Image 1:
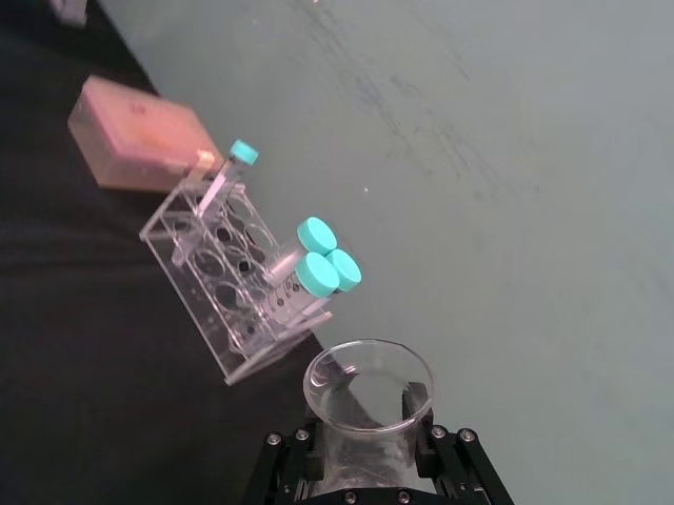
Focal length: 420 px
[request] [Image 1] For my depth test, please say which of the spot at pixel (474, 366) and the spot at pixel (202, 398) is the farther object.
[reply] spot at pixel (474, 366)
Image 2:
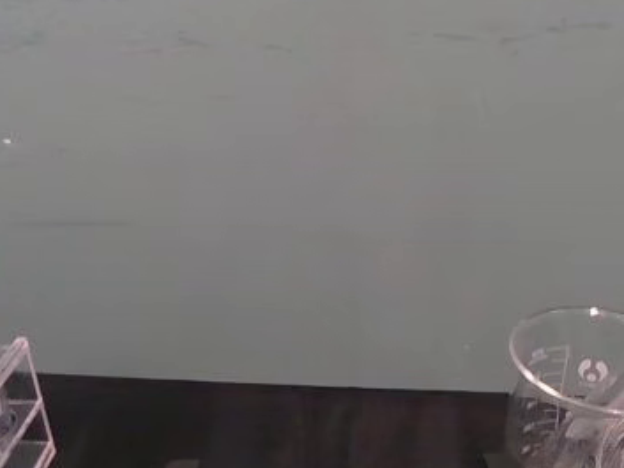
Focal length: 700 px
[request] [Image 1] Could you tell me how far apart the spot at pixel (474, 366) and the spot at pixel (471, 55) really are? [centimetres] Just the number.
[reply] 47.9
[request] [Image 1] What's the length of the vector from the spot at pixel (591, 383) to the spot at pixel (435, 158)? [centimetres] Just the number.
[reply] 40.0
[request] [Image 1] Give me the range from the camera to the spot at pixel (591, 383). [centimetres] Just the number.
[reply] 58.4
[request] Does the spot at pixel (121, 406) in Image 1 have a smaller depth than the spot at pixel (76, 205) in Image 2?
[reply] Yes
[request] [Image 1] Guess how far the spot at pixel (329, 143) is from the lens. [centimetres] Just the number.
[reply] 74.1
